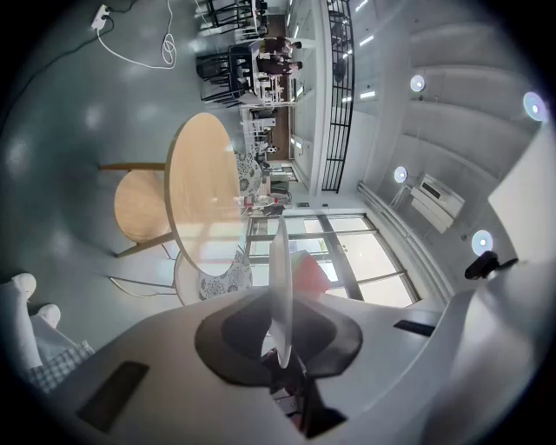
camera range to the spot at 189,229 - 10.2 inches
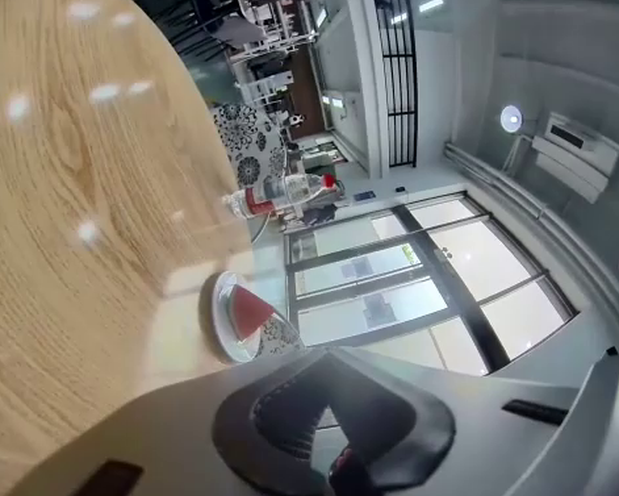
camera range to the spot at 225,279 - 11.3 inches
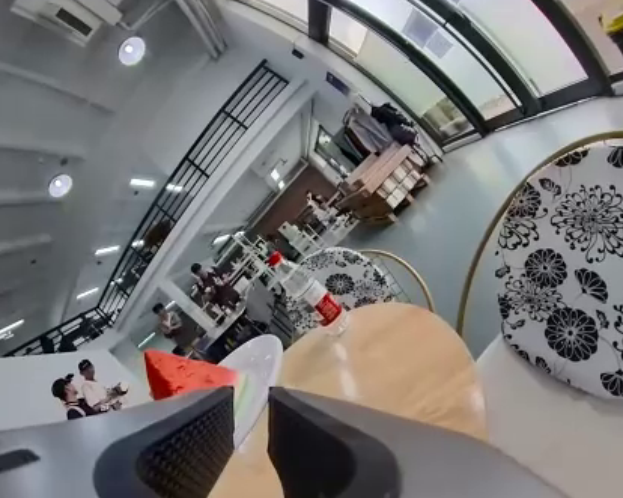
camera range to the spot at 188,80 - 143.4 inches
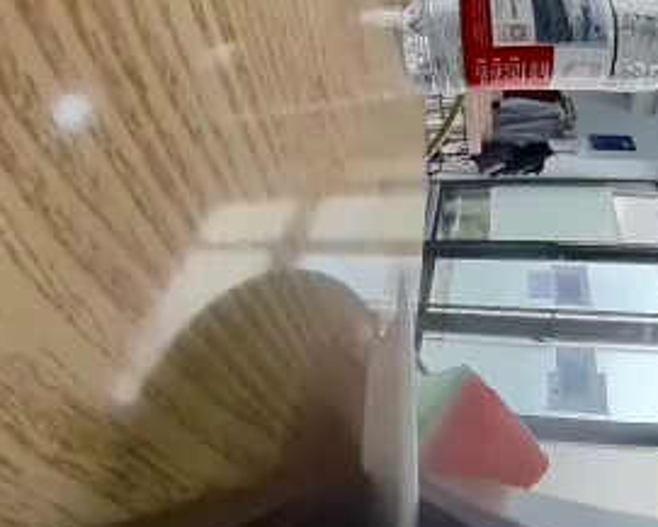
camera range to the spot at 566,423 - 75.1 inches
